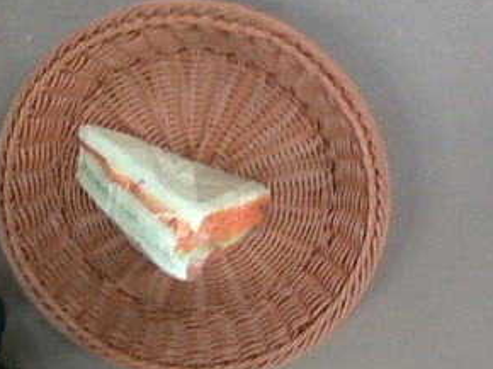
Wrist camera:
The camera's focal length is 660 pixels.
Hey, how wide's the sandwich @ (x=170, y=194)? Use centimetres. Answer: 7.9 cm
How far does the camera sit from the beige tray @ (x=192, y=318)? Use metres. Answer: 0.536 m
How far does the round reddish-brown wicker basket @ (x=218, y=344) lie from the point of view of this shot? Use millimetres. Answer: 523 mm
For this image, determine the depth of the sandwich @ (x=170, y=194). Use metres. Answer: 0.449 m
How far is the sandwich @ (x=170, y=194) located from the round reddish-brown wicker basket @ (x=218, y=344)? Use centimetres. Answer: 14.2 cm
